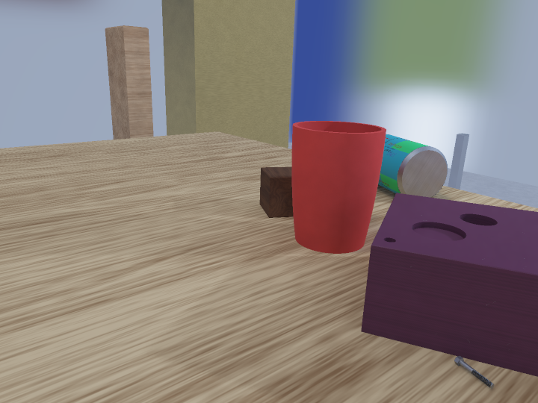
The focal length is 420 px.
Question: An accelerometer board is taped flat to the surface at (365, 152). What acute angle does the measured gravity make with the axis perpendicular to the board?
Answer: 89°

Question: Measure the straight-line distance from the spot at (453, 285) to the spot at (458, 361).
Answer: 44 mm

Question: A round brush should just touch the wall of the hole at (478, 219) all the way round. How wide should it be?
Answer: 25 mm

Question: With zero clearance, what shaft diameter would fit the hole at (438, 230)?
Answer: 34 mm

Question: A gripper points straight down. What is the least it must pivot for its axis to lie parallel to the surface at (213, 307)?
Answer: 90°

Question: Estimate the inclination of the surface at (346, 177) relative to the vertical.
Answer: 3°

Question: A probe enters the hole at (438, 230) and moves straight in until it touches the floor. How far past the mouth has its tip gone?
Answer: 4 mm

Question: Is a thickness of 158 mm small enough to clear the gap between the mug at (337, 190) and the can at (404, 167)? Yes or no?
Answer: no

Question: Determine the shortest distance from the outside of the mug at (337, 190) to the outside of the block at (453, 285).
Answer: 21 mm

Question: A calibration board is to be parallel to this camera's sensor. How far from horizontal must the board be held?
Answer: 73°

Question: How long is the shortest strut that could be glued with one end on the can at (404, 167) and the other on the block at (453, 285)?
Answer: 172 mm

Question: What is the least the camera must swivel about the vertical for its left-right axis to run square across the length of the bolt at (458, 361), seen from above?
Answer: 25°

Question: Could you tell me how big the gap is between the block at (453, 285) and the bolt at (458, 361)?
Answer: 5 mm

